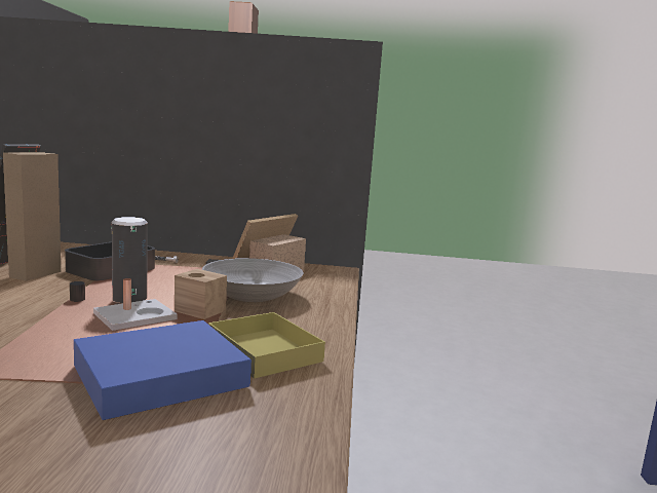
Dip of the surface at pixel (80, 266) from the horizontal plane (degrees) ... 90 deg
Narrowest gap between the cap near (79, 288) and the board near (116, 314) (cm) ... 6.4 cm
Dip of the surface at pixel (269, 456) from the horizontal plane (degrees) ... 0 deg
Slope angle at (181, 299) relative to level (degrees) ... 90 deg
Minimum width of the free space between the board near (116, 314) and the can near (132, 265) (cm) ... 0.6 cm
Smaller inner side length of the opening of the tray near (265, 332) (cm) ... 10.0 cm
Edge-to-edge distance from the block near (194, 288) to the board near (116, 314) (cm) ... 1.2 cm
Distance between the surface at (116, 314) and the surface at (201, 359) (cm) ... 25.4 cm
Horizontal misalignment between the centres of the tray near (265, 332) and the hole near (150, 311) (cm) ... 20.8 cm
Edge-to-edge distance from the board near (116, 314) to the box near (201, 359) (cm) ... 9.7 cm
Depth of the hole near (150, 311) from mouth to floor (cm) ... 0.8 cm
